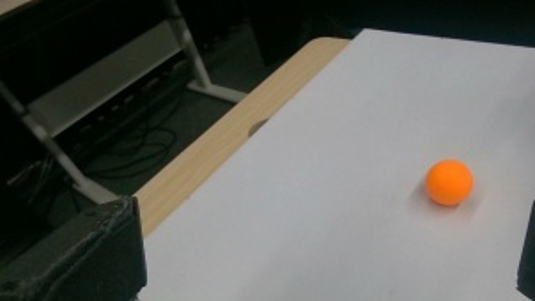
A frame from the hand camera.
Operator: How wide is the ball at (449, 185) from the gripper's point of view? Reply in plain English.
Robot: Something like 4.1 cm.
